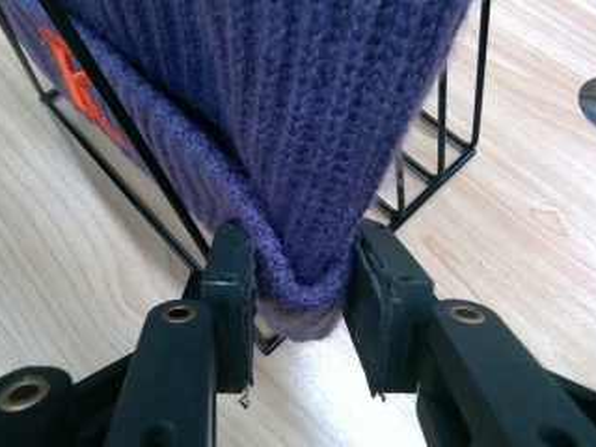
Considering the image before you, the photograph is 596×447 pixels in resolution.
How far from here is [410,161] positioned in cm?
22.5

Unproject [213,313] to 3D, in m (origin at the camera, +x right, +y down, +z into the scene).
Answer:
(-0.015, 0.016, 0.070)

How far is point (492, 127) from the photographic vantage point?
243 millimetres

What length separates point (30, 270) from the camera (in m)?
0.184

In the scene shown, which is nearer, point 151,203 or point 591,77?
point 151,203

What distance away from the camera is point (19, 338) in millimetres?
172

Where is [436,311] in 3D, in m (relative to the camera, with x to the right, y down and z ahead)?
(0.023, 0.015, 0.070)

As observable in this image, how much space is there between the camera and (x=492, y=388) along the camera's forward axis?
0.173ft

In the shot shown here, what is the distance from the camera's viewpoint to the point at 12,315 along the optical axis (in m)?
0.175

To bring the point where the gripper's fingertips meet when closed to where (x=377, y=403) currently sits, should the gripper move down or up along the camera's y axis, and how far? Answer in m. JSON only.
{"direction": "down", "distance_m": 0.071}

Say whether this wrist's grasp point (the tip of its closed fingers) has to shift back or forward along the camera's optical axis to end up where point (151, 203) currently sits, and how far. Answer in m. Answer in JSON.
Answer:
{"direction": "forward", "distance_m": 0.090}

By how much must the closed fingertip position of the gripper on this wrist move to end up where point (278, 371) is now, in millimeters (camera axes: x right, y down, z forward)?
(-9, 59, 66)

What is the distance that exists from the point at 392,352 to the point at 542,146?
0.710 feet

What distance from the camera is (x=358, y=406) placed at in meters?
0.176

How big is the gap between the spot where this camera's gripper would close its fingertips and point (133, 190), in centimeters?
12.8

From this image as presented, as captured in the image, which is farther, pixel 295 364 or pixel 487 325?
pixel 295 364

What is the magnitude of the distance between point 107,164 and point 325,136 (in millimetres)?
182

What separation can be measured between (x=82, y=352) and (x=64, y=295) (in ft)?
0.096

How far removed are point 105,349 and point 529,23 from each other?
0.324 m

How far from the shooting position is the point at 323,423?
6.78 inches

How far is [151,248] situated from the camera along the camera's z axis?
19.4cm

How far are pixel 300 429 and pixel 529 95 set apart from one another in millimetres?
231

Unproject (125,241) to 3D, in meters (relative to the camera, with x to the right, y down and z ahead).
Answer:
(-0.086, 0.009, 0.195)

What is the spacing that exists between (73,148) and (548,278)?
255 millimetres

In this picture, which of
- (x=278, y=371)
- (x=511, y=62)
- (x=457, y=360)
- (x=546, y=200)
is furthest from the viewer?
(x=511, y=62)

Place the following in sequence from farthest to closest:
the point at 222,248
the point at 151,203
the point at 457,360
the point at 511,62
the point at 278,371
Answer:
the point at 511,62, the point at 151,203, the point at 278,371, the point at 222,248, the point at 457,360

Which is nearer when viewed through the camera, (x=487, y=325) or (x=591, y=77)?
(x=487, y=325)
